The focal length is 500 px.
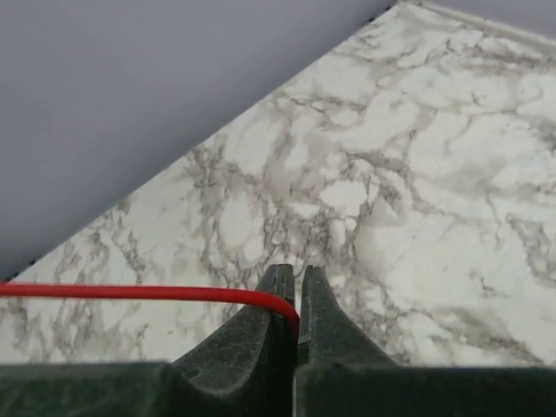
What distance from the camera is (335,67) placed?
25.70 inches

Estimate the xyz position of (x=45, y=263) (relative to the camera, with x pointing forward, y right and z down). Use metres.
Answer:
(0.686, -0.310, 0.073)

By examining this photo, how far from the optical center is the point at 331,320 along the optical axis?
0.320 ft

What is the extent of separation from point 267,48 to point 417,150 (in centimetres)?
33.7

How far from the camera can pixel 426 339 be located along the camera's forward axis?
344 mm

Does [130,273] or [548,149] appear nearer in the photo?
[548,149]

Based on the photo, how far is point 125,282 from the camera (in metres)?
0.567

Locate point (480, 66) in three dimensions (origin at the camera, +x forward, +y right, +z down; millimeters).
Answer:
(512, 216, -151)

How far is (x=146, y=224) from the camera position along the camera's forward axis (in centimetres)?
62.5

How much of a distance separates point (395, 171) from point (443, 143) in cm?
5.3

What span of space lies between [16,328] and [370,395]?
2.229 feet

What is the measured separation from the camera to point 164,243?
0.578 meters

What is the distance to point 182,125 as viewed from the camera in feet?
2.404

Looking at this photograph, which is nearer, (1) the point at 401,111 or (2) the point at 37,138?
(1) the point at 401,111

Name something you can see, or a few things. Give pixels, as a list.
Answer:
- red cable [61, 290]

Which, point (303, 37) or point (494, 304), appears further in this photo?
point (303, 37)

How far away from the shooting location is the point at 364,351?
0.082 m

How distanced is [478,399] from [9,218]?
0.786 m
